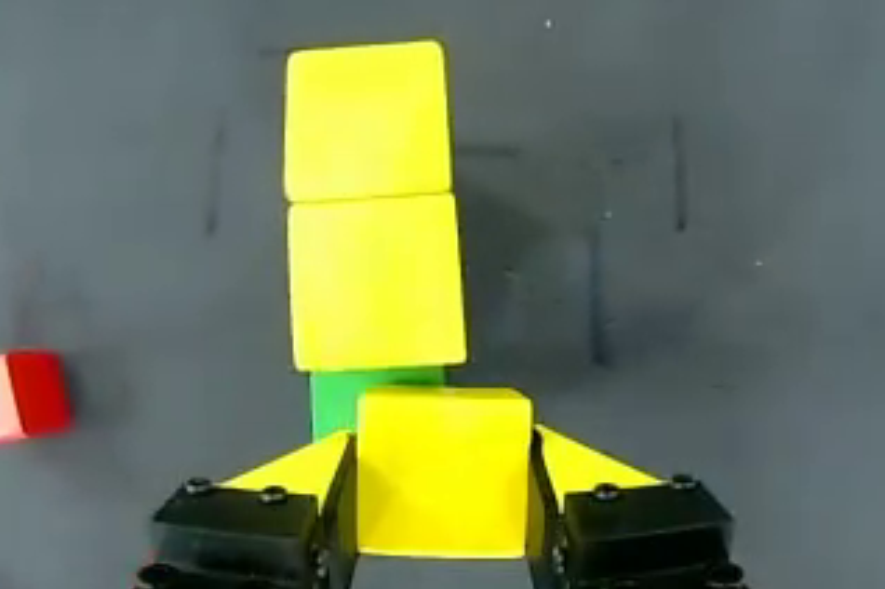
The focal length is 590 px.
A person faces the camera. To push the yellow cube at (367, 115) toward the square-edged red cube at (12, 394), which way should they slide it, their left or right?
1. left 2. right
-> 2
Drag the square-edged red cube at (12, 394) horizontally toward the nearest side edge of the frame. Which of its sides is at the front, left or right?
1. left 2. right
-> 1
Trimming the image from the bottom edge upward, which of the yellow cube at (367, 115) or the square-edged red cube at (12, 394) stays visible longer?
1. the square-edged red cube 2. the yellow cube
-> 2
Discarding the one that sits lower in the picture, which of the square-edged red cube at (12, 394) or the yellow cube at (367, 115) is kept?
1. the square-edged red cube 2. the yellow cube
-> 2
